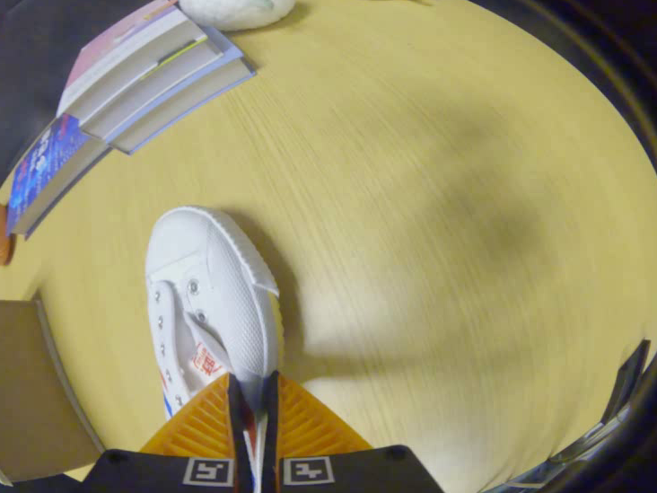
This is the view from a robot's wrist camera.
the wooden table at 438,186 distance from lens: 183 mm
sensor-to-point 104,153 distance: 257 mm
depth reading for point 10,229: 243 mm
point 335,458 or point 442,173 in front: Point 335,458
point 407,419 distance from viewpoint: 162 mm
